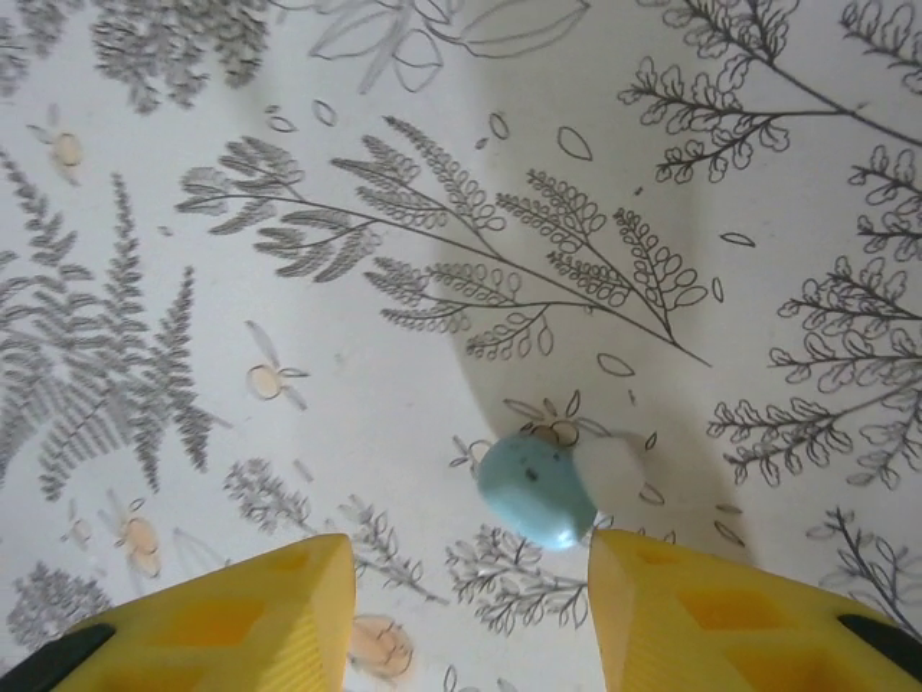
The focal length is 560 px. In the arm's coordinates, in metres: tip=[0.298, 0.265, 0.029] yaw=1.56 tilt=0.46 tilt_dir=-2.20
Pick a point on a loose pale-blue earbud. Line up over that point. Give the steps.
Loose pale-blue earbud: pixel (536, 490)
Where the gripper would land: (495, 527)
Gap right in the image ≈ 0.009 m
Gap up in the image ≈ 0.010 m
Image right, in the arm's axes = (cos(yaw), sin(yaw)) = (cos(1.56), sin(1.56)) = (0.011, 1.000)
Image up, in the arm's axes = (-sin(yaw), cos(yaw)) = (-1.000, 0.011)
Move = gap right · image right + gap up · image up = 0.009 · (0.011, 1.000) + 0.010 · (-1.000, 0.011) = (-0.010, 0.009) m
New position = tip + move = (0.298, 0.265) + (-0.010, 0.009) = (0.288, 0.274) m
Distance to move = √((-0.010)² + 0.009²) = 0.013 m
Lined up already (within 0.02 m)? 0.013 < 0.02, so yes
